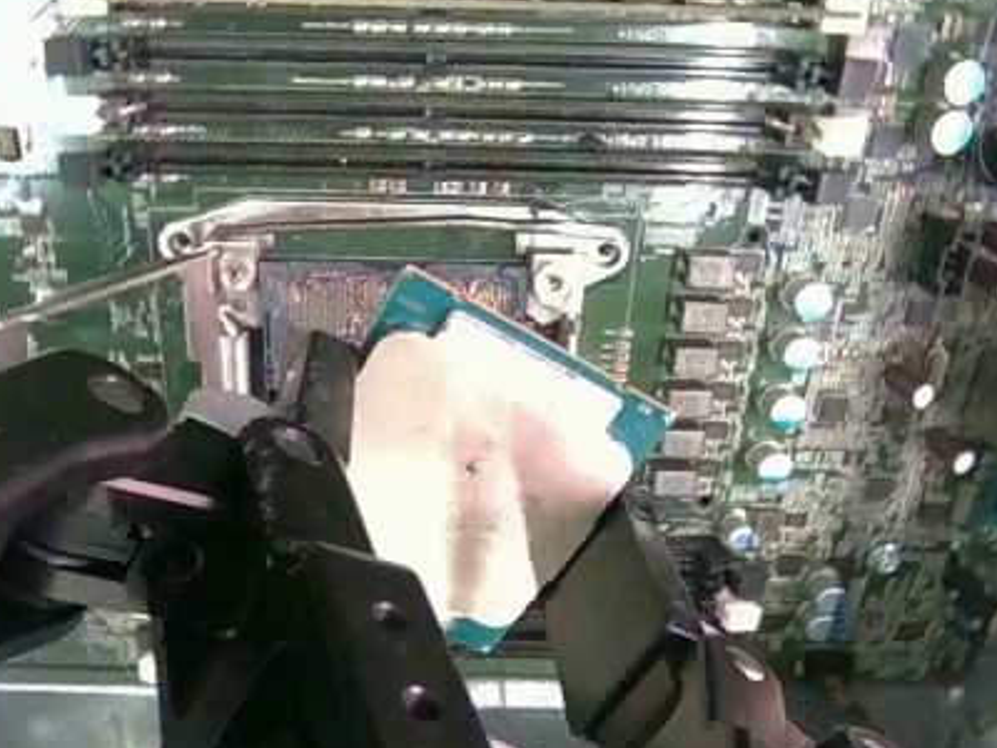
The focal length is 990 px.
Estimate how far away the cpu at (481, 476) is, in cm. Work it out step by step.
Physical size ~ 4.1 cm
Edge pixels: (354, 397), (582, 539)
Size in the image = sqrt((582 - 354)**2 + (539 - 397)**2) = 269 px
Depth = focal length * physical size / size in the image = 990 * 4.1 / 269 = 15.1 cm
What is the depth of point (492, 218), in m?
0.214
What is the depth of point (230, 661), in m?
0.098
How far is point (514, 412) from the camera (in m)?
0.138
